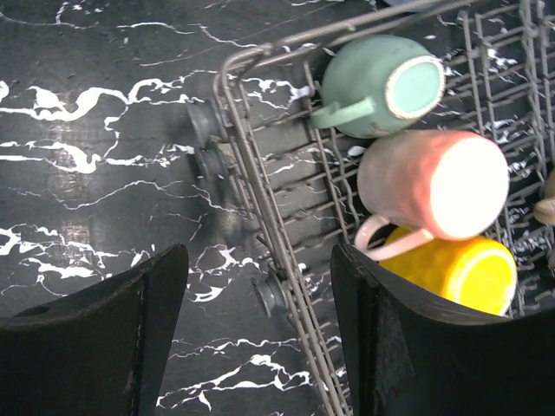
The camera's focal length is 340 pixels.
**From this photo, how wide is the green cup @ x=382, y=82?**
About 9.0 centimeters.

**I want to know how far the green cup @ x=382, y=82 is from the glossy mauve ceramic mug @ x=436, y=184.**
About 8.1 centimeters.

